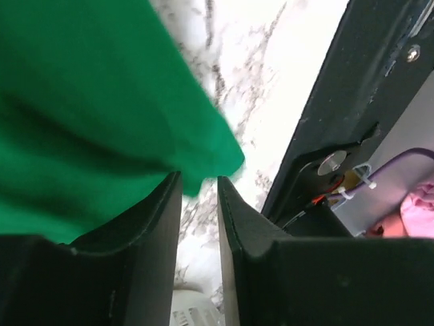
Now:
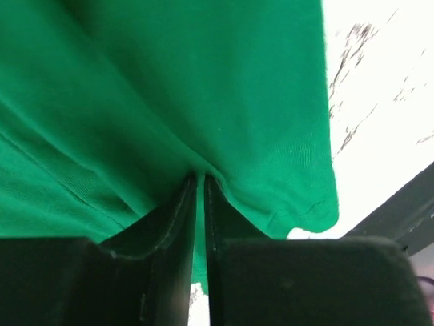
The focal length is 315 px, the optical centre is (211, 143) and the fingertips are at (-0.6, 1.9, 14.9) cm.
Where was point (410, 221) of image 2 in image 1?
[365, 89]
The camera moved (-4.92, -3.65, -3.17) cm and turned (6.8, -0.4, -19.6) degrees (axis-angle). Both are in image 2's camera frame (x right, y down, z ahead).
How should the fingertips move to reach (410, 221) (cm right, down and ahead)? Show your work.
Same point in image 1: (365, 89)
Lens distortion: small
Corrected for the turn = (365, 89) rotated by (-6.8, 0.4, 19.6) degrees = (370, 181)
Disparity in x = 370 - 410 = -40 px
Pixels from centre = 370 - 211 = 159 px
Depth = (focal length * move right - pixels from centre * move ahead) / disparity = (315 * (-4.92) - 159 * (-3.17)) / (-40) = (-1549.8 - (-504.03)) / (-40) = -1045.77 / (-40) = 26.1 cm
Right of the camera ≈ 16.7 cm
Down from the camera ≈ 6.6 cm
From the fingertips = (right, down, depth) - fingertips = (16.7, 6.6, 26.1) - (-0.6, 1.9, 14.9) = (17.3, 4.7, 11.2) cm
If I closed now, would that point be between the fingertips? no
